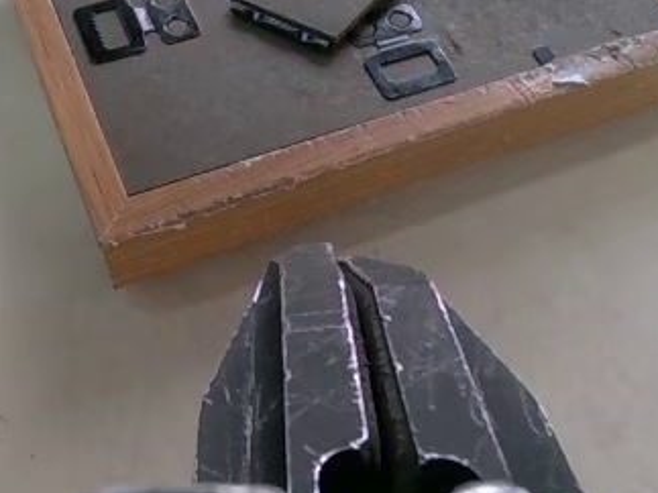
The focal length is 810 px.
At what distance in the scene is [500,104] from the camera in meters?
0.193

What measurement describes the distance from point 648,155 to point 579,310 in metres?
0.054

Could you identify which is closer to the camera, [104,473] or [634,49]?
[104,473]

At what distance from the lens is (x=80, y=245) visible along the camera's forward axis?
0.188 meters

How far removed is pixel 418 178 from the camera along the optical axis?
0.649 feet

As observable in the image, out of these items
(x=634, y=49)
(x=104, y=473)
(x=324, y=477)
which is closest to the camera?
(x=324, y=477)

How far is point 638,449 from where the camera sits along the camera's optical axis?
0.172 m

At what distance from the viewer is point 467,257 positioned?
7.63 inches

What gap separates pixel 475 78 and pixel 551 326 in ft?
0.205

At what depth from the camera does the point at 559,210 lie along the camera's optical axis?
0.669ft

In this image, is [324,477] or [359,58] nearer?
[324,477]

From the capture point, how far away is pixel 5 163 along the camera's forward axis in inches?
7.78

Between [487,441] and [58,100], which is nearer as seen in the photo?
[487,441]

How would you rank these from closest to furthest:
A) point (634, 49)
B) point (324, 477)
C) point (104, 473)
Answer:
point (324, 477)
point (104, 473)
point (634, 49)

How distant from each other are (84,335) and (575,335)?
0.110m

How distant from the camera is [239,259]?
0.624ft

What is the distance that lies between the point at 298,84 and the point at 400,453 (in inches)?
5.52

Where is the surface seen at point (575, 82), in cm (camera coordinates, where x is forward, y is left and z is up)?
(19.9, -6.0, 4.0)

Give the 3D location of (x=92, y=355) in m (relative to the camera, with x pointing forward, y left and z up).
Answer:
(0.171, 0.051, -0.024)

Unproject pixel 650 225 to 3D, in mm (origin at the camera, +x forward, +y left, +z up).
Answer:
(204, -80, 5)

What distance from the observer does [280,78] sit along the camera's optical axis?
0.195m

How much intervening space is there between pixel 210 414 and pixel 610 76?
164 mm

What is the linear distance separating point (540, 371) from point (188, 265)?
8.3cm
